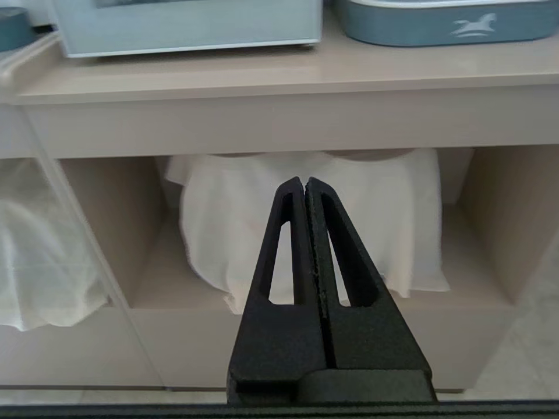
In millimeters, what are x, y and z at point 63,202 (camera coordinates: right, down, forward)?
(-363, -11, 626)

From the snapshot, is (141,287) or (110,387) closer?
(141,287)

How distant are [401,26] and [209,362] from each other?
0.84 meters

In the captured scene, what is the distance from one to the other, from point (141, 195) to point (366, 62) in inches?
23.59

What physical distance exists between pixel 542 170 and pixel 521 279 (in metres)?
0.22

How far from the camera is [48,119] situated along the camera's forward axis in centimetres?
52.6

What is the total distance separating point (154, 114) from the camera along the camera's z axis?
51.5 cm

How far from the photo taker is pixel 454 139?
0.53 metres

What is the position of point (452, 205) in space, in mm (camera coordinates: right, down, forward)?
(454, -10, 1005)

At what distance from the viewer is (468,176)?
962 millimetres

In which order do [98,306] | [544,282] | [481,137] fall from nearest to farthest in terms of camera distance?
[481,137] → [98,306] → [544,282]

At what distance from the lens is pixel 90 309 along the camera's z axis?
812mm

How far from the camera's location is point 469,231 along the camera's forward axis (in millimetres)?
938

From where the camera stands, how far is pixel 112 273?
0.74m

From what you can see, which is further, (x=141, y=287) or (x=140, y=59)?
(x=141, y=287)

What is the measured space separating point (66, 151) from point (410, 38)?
0.54 metres

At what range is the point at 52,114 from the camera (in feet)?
1.71

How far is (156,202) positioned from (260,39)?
0.57 meters

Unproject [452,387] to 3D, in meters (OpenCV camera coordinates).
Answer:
(0.468, 0.483, 1.027)

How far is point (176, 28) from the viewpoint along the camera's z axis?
53.7 centimetres

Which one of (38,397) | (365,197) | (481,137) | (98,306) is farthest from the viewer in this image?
(38,397)

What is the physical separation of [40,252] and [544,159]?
1013mm

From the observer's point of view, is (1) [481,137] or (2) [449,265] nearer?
(1) [481,137]
